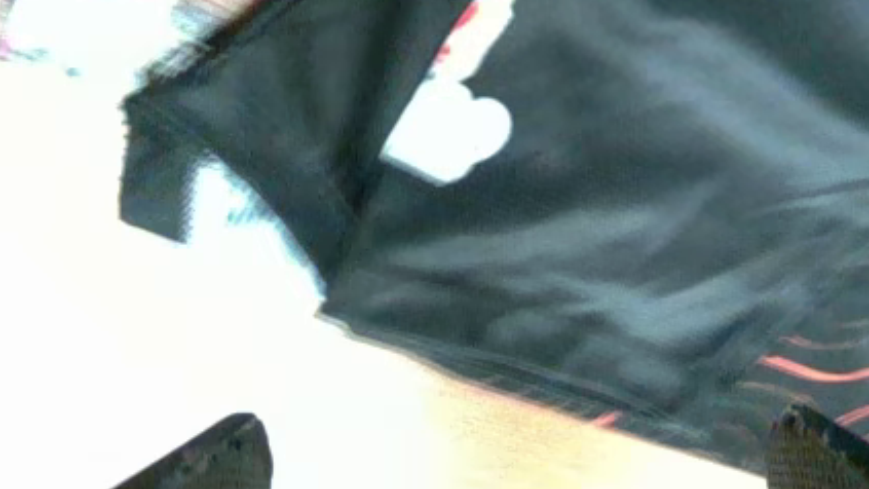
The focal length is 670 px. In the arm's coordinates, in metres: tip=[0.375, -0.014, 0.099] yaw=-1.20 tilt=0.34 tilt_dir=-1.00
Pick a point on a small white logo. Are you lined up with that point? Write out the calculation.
Small white logo: at (448, 134)
Where the gripper would land: (392, 186)
Error right in the picture ≈ 0.017 m
Error up in the picture ≈ 0.015 m
Picture right, in the arm's axes = (cos(yaw), sin(yaw)) = (cos(-1.20), sin(-1.20)) = (0.362, -0.932)
Picture up, in the arm's axes = (-sin(yaw), cos(yaw)) = (0.932, 0.362)
Move = error right * picture right + error up * picture up = 0.017 * (0.362, -0.932) + 0.015 * (0.932, 0.362) = (0.020, -0.010) m
Goal = tip + move = (0.375, -0.014) + (0.020, -0.010) = (0.395, -0.024) m
Distance to move = sqrt(0.020^2 + (-0.010)^2) = 0.022 m
Lined up (within 0.02 m)? 0.022 >= 0.02, so no
